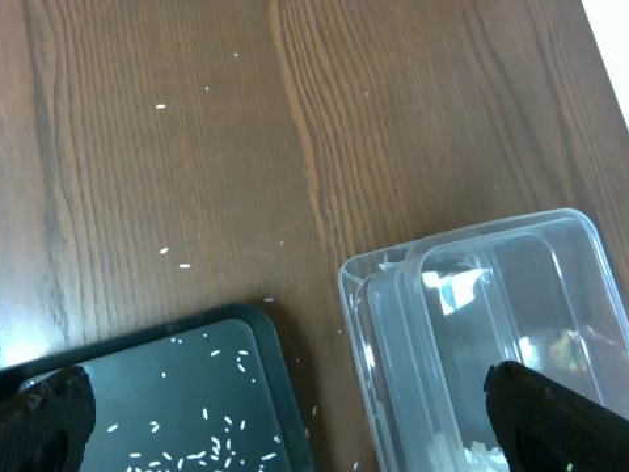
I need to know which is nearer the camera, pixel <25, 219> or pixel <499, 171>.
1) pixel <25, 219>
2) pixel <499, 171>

1

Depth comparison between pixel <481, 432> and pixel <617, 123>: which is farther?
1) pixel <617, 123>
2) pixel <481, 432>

1

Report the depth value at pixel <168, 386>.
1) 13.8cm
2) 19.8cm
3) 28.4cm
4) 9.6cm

3

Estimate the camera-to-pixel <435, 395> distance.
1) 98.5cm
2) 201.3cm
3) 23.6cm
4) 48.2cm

3

